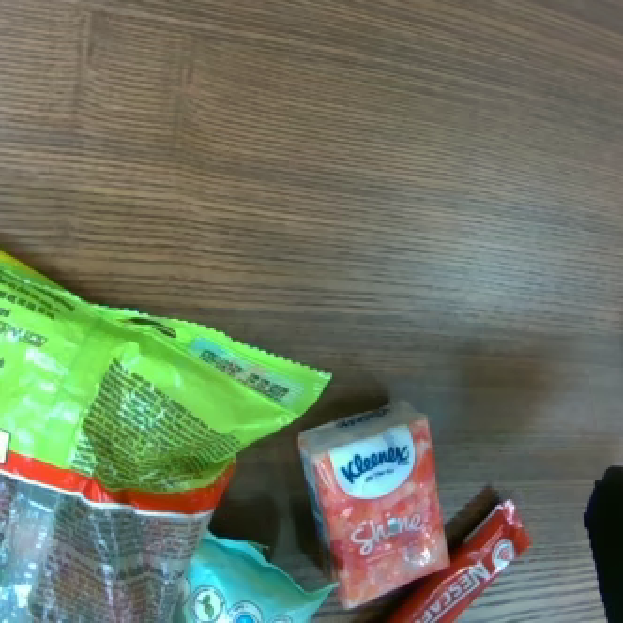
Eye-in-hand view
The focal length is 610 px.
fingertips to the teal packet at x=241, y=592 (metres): 0.161
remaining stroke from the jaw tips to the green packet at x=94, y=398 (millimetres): 80
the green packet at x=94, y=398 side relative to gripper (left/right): left
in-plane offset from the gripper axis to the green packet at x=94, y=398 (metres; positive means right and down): -0.059, 0.040
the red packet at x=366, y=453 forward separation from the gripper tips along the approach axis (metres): 0.118
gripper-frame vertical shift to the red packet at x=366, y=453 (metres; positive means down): 0.094
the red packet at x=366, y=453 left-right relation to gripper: right
